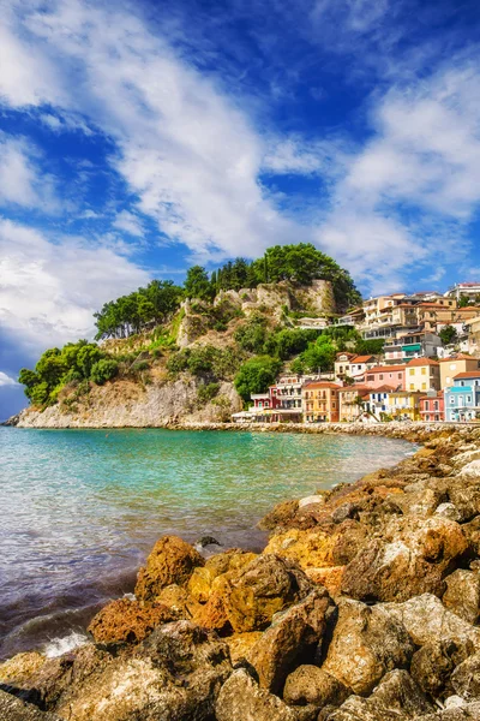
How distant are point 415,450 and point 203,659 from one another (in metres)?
38.6

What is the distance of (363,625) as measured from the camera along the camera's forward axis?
19.7 ft

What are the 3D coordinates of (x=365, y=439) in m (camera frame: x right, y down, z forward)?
(12.98, 8.14, 54.22)

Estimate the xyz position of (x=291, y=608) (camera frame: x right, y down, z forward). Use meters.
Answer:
(0.60, 2.92, 6.16)

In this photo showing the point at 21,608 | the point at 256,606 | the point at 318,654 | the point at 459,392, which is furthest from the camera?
the point at 459,392

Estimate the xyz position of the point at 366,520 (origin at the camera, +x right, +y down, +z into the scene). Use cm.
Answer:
(266, 336, 1099)

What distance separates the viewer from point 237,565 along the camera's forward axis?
9594 mm

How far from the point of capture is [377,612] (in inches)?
247

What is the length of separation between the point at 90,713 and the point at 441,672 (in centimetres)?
360

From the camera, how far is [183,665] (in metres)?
5.71

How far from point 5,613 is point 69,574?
2.01 metres

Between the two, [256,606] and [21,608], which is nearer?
[256,606]

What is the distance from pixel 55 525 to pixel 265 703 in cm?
1275

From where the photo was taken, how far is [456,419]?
61188 millimetres

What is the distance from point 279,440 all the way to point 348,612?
1936 inches

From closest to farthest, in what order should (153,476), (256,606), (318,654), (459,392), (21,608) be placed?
(318,654), (256,606), (21,608), (153,476), (459,392)

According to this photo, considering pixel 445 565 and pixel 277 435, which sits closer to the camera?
pixel 445 565

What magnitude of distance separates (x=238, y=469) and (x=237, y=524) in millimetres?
14483

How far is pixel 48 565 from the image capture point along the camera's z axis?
38.6 ft

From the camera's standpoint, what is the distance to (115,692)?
4.79 m

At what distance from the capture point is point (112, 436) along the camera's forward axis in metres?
69.0

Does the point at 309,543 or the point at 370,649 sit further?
the point at 309,543

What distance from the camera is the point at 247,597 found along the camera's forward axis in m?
7.14
